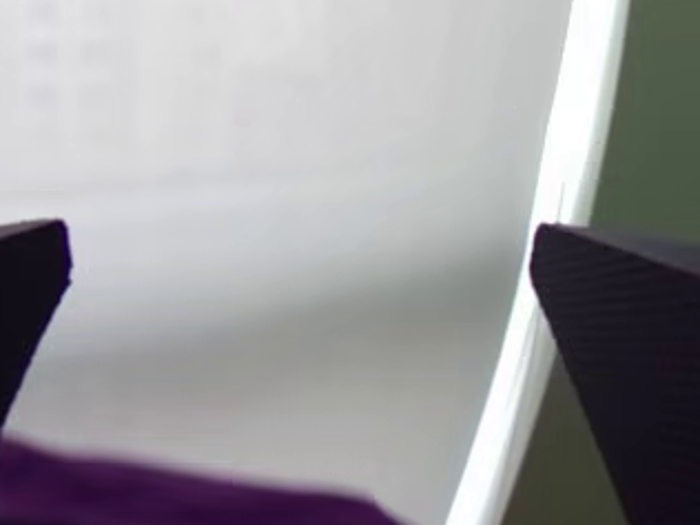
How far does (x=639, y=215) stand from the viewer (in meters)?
0.58

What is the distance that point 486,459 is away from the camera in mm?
653

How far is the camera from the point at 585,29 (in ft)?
1.65

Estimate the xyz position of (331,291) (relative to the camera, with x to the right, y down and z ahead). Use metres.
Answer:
(-0.012, 0.020, 0.512)

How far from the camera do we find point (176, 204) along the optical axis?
16.71 inches

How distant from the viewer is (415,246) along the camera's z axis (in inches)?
20.90

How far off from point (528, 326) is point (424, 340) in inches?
3.37

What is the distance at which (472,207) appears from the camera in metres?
0.54

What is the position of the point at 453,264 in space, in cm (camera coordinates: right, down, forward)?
(7.5, 0.3, 55.8)

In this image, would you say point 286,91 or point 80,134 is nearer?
point 80,134

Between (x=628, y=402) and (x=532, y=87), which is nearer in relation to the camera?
(x=628, y=402)

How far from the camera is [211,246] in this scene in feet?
1.48

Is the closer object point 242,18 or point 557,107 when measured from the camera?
point 242,18

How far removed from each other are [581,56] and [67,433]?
0.43m

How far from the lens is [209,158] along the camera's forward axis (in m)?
0.42

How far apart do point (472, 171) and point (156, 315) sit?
0.23 m

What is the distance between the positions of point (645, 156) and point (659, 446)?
1.696ft

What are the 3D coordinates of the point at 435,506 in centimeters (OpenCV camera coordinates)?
(8.1, 23.6, 69.9)

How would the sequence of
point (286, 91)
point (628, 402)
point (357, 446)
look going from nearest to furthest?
point (628, 402) < point (286, 91) < point (357, 446)

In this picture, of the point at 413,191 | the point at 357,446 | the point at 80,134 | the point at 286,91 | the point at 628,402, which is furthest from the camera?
the point at 357,446

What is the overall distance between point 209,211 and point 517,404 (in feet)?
1.06

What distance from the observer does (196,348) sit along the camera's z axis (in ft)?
1.57

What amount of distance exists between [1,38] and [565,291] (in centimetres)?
31.9
